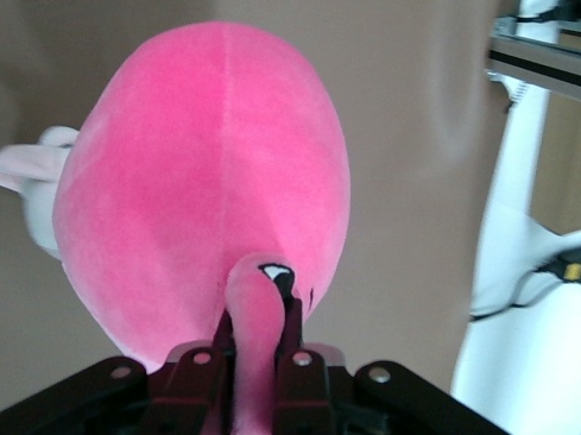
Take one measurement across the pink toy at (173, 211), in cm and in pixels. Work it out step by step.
Physical size ~ 12.1 cm
Edge pixels: (62, 171), (334, 271)
Size in pixels = sqrt((334 - 62)**2 + (271 - 171)**2) = 290 px
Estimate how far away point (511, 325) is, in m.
0.85
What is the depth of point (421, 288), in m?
0.71
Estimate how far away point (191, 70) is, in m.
0.19
